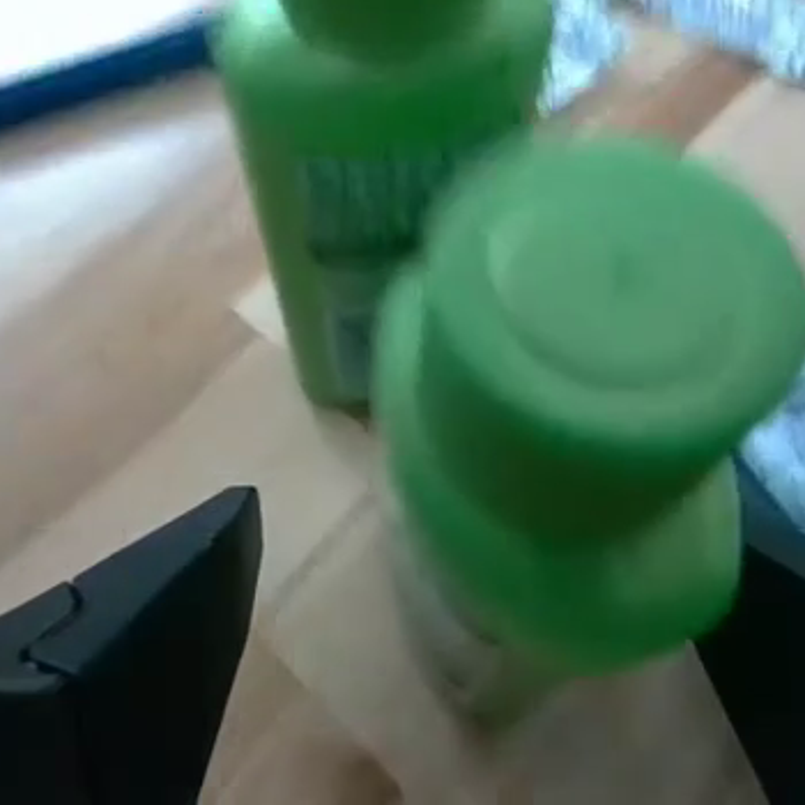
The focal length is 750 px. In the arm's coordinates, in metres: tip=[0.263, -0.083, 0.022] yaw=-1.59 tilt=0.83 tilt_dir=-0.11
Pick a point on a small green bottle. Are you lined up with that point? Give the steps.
Small green bottle: pixel (594, 346)
Going straight down, the gripper lands at: (460, 527)
Error right in the picture: about -0.004 m
Error up in the picture: about -0.009 m, ignoring height (the point only appears above the landing spot because of the viewpoint)
Picture right, in the arm's axes = (cos(yaw), sin(yaw)) = (cos(-1.59), sin(-1.59)) = (-0.019, -1.000)
Picture up, in the arm's axes = (-sin(yaw), cos(yaw)) = (1.000, -0.019)
Move = error right * picture right + error up * picture up = -0.004 * (-0.019, -1.000) + (-0.009) * (1.000, -0.019) = (-0.009, 0.004) m
Target = tip + move = (0.263, -0.083) + (-0.009, 0.004) = (0.254, -0.079) m
Distance to move = sqrt((-0.009)^2 + 0.004^2) = 0.010 m
Lined up (within 0.02 m)? 0.010 < 0.02, so yes
